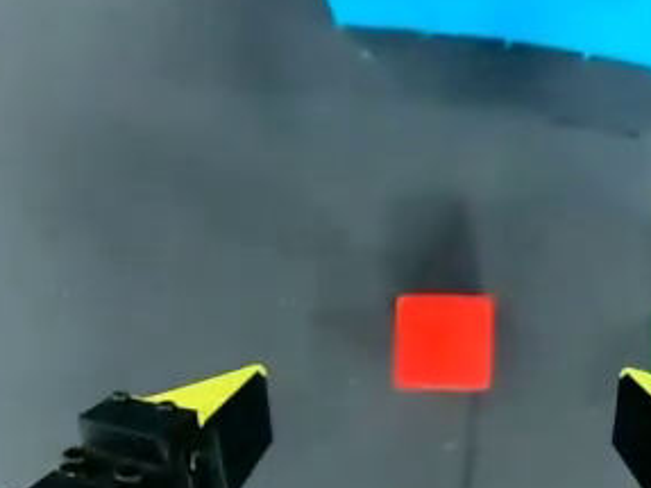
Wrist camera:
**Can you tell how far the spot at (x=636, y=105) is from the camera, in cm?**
Approximately 16.3 centimeters

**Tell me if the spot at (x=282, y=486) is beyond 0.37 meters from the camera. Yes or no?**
No

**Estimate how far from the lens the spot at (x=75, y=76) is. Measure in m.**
Approximately 0.212 meters

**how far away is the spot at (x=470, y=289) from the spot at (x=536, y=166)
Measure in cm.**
Approximately 5.4 centimeters

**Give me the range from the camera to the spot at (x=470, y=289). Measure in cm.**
Approximately 17.1 centimeters

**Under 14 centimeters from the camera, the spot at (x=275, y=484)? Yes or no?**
No

